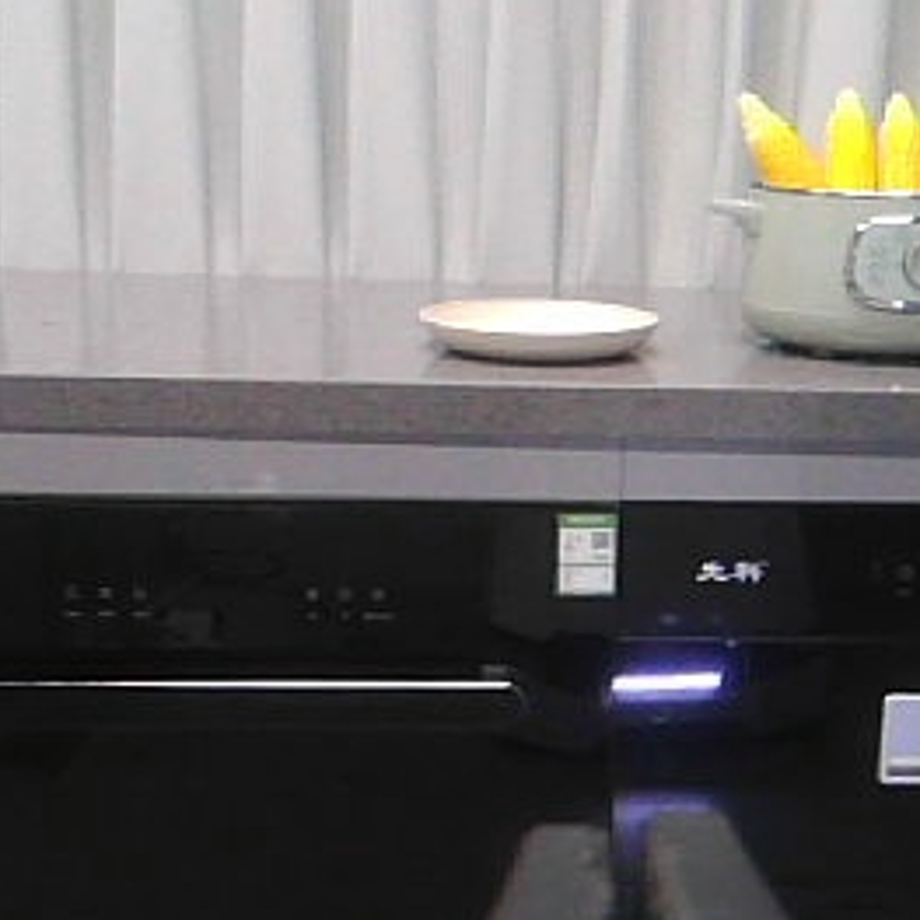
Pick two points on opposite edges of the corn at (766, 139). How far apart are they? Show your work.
True size ≈ 8.7 cm
Edge pixels: (738, 106), (806, 186)
Size in the image = √((806 − 738)² + (186 − 106)²) = 105 px
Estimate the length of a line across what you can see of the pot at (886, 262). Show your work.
True size ≈ 12.5 cm
Edge pixels: (884, 355), (888, 194)
Size in the image = √((888 − 884)² + (355 − 194)²) = 161 px
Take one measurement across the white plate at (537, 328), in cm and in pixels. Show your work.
True size ≈ 17.2 cm
Edge pixels: (432, 328), (652, 328)
Size in the image = 652 − 432 = 220 px
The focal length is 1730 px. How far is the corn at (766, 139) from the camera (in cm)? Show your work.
Distance = focal length × true size / size in the image = 1730 × 8.7 / 105 = 143.3 cm
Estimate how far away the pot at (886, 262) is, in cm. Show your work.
Distance = focal length × true size / size in the image = 1730 × 12.5 / 161 = 134.3 cm
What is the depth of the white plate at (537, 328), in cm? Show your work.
Distance = focal length × true size / size in the image = 1730 × 17.2 / 220 = 135.3 cm
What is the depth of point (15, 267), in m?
1.842
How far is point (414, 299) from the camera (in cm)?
171.6
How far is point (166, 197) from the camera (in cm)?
183.3
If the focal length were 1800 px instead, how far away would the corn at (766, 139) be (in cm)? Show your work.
Distance = focal length × true size / size in the image = 1800 × 8.7 / 105 = 149.1 cm
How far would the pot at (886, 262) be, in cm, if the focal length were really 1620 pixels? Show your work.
Distance = focal length × true size / size in the image = 1620 × 12.5 / 161 = 125.8 cm
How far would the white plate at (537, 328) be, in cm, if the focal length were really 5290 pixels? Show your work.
Distance = focal length × true size / size in the image = 5290 × 17.2 / 220 = 413.6 cm
